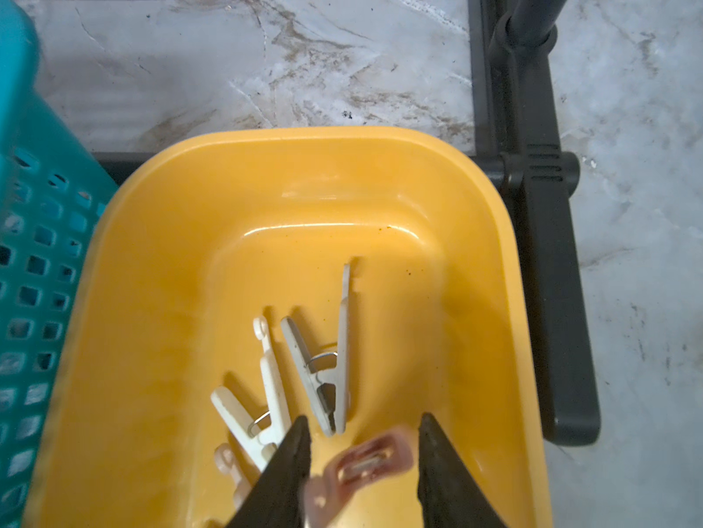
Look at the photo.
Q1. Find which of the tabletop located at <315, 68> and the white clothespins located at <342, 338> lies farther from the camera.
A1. I think the tabletop.

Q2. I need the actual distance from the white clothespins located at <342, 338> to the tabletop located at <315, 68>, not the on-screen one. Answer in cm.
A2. About 17.9 cm, straight-line.

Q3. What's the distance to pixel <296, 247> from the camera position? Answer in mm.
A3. Maybe 175 mm.

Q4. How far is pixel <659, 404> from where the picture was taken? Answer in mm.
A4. It's roughly 141 mm from the lens.

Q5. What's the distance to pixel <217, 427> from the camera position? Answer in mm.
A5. 157 mm or so.

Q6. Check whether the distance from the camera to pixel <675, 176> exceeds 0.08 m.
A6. yes

